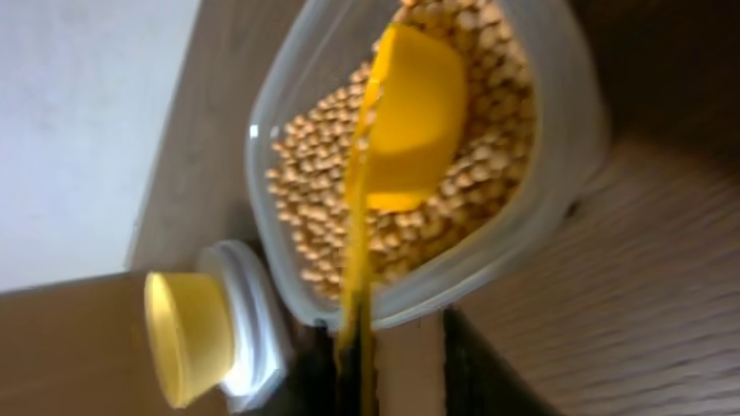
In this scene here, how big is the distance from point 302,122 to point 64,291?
3.636 feet

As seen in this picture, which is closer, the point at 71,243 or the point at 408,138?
the point at 408,138

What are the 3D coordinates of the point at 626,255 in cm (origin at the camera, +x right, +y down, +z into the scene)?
(9.3, 1.7, 14.7)

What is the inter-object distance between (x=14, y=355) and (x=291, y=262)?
3.501 feet

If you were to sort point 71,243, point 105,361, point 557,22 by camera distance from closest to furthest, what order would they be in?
1. point 557,22
2. point 71,243
3. point 105,361

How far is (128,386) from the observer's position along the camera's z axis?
985mm

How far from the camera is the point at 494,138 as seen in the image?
0.459 ft

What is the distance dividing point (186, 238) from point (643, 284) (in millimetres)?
575

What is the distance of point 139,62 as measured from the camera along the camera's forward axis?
50.8 cm

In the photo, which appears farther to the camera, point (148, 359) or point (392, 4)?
point (148, 359)

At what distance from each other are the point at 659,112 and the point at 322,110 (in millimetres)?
135

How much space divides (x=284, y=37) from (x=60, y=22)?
281 mm

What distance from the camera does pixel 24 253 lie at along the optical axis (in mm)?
829

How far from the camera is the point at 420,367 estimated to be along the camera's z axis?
0.780ft

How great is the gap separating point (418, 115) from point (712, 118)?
3.55 inches

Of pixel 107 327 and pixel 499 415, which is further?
pixel 107 327

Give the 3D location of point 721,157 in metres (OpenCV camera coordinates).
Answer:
(0.107, -0.016, 0.123)

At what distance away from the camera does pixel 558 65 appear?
0.292 ft

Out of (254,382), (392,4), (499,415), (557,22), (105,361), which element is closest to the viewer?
(499,415)

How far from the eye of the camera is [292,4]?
313 mm

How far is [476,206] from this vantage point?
0.145m

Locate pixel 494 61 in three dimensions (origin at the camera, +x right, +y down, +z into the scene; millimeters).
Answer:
(41, -47, 133)

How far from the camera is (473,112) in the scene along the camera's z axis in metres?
0.142
